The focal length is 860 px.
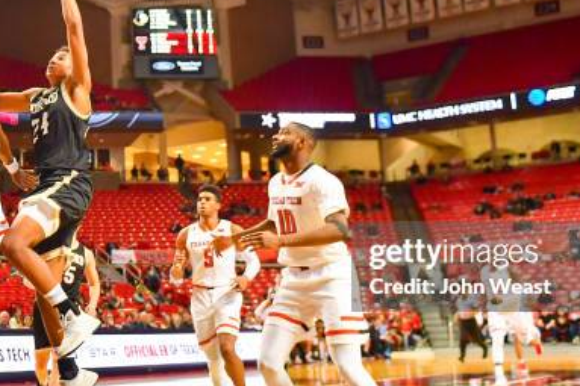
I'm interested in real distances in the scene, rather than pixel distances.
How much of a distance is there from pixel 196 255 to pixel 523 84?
29.8 meters

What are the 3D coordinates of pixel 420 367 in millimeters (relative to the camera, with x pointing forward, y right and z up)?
(18783, 2820, -3772)

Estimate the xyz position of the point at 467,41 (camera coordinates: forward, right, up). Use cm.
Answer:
(3985, 825, 705)

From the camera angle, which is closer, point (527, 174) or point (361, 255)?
point (361, 255)

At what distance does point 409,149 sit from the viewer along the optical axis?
42805 millimetres

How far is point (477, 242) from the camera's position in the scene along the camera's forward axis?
20613 millimetres

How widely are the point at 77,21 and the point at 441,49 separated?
1406 inches

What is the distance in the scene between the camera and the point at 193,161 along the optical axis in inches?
1690

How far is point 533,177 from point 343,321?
31.8m

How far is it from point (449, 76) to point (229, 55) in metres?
9.90

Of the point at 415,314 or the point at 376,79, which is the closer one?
the point at 415,314

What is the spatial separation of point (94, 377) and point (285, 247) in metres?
1.53

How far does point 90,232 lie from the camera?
2842cm

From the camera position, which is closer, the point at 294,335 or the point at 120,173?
the point at 294,335

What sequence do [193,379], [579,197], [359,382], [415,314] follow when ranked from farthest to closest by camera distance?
[579,197] > [415,314] > [193,379] > [359,382]

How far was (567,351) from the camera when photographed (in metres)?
21.4

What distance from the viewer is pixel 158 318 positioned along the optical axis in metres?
21.0

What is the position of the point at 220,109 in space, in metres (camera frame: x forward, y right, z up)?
(36.33, -2.97, 3.55)

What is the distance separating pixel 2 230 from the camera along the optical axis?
6.07 meters

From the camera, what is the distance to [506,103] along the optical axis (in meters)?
35.1

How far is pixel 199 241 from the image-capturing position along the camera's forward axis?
28.0 feet

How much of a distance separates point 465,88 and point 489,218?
7.64 meters

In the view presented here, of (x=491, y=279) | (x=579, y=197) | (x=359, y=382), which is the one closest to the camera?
(x=359, y=382)
